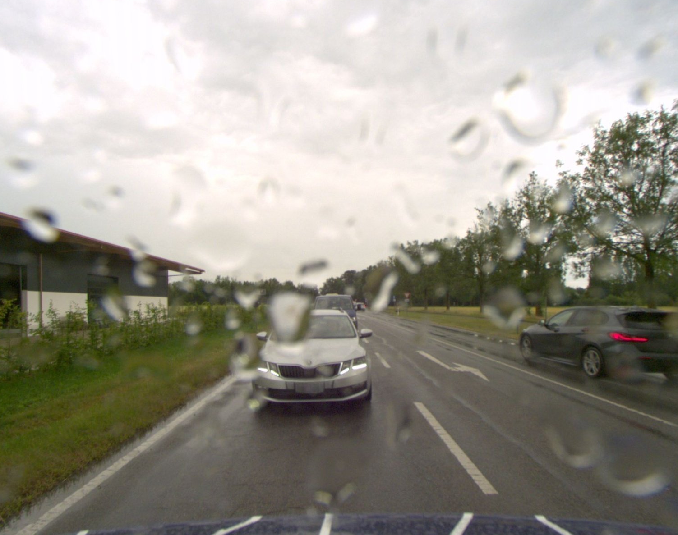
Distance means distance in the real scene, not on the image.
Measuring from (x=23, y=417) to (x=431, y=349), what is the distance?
10.9 meters

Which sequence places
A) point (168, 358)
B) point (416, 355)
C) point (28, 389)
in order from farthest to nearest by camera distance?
point (168, 358) → point (416, 355) → point (28, 389)

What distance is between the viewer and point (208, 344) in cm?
1935

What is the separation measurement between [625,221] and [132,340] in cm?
2682

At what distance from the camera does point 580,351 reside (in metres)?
7.96

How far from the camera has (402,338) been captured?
57.8 ft

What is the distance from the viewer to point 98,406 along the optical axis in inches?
283

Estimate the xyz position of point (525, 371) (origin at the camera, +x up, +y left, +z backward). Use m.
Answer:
(-2.43, -4.32, -9.40)

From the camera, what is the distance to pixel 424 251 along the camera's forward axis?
78.4 metres

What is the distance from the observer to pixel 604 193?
27.1 m

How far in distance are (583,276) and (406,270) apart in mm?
49622

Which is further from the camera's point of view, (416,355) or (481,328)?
(481,328)

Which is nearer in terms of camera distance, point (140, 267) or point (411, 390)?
point (411, 390)

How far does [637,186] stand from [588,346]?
19.6 metres

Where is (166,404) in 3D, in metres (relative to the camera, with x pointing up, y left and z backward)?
(-2.19, 2.74, -6.26)

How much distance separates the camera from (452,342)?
52.6ft

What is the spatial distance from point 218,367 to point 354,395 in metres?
5.10

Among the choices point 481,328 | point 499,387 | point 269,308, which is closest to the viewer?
point 499,387

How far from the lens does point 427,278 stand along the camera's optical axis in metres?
64.6

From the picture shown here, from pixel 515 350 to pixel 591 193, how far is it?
49.3ft

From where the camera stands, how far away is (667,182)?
845 inches

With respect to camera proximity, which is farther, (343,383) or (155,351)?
(155,351)

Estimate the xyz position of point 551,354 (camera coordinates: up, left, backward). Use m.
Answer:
(-2.03, -4.87, -9.36)
